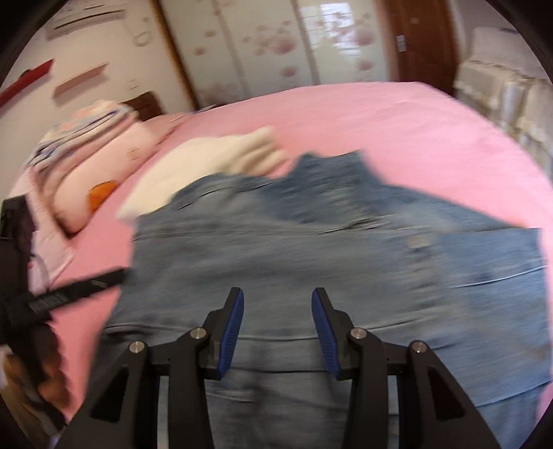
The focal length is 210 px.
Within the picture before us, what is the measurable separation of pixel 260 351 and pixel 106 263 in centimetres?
38.9

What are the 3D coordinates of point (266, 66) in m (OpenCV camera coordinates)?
(-0.099, -1.628, 1.511)

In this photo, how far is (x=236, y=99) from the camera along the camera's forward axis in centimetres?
185.6

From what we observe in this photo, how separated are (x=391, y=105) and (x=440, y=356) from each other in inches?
30.05

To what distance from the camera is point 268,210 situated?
0.27 meters

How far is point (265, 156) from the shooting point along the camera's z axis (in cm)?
37.6

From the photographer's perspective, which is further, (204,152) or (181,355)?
(204,152)

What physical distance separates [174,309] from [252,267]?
10.5 centimetres

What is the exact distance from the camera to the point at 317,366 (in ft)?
0.48

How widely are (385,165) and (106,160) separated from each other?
98.8cm

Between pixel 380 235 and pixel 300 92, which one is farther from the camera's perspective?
pixel 300 92

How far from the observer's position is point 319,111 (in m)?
0.62

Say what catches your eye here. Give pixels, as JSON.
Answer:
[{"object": "floral wardrobe", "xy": [277, 45]}]

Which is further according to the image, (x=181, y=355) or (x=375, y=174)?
(x=375, y=174)

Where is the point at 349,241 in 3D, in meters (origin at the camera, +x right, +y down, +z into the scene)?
(0.078, 0.004, 0.222)

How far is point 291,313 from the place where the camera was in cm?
18.6

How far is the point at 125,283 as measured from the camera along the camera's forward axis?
0.15 m

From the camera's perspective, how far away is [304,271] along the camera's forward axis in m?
0.21
